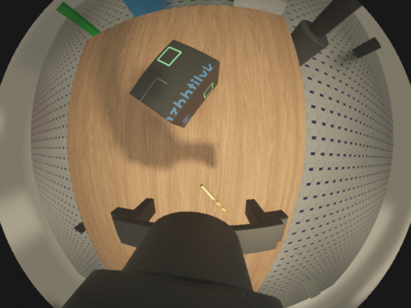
- Depth order question: does the box at 177,82 come after pixel 165,199 going away from the camera?
= No
- Quick one: depth of pixel 229,65 (millimetres)? No need to be exact. Just the number.
= 194
- how far past pixel 270,105 is pixel 93,172, depth-wise
(Unit: millimetres) No need to be exact. Just the number.
= 32
- Tell me how far into the scene pixel 338,202 sits, measured from the camera. (Unit: millimetres) No need to be exact. Just the number.
= 1040
